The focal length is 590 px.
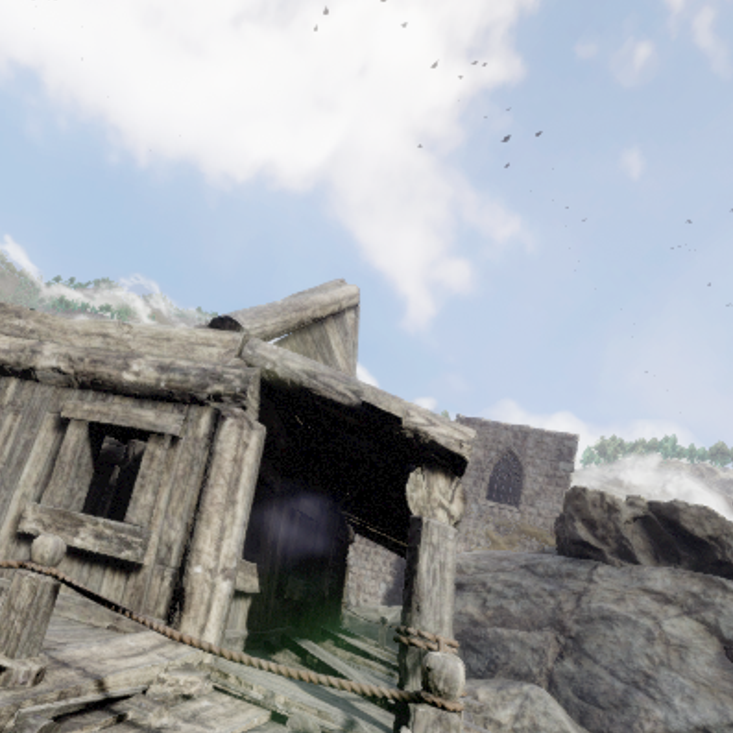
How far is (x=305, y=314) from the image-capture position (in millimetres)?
7993

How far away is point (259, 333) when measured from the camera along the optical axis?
6472 millimetres

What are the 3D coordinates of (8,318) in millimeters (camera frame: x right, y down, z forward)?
(-4149, -549, 6433)

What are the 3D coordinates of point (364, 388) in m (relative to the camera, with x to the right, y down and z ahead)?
(-0.05, 0.22, 5.34)

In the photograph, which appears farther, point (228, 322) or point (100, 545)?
point (228, 322)

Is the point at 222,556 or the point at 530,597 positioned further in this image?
the point at 530,597

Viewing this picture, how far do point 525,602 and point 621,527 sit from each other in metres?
3.10

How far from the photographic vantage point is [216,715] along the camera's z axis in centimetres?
386

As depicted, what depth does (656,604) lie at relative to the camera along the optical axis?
13684 mm

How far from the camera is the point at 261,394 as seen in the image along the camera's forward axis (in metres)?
5.95

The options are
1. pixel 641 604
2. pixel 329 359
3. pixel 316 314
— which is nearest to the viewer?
pixel 316 314

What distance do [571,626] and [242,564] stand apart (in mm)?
11021

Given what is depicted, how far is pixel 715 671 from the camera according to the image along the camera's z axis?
12.0 metres

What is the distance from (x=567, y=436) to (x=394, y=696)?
30.3m

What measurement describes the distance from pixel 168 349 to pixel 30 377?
162 centimetres

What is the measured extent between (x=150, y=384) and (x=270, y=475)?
6.02 feet

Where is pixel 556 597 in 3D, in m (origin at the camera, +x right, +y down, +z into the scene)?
(4.75, 5.95, 15.27)

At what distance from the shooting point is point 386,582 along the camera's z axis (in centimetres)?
3079

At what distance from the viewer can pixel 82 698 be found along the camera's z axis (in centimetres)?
294

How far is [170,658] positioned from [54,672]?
1161mm

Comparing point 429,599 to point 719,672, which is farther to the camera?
point 719,672

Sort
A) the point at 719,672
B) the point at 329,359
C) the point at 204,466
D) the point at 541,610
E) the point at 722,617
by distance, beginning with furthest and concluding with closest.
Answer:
1. the point at 541,610
2. the point at 722,617
3. the point at 719,672
4. the point at 329,359
5. the point at 204,466

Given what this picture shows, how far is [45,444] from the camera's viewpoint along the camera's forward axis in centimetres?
569
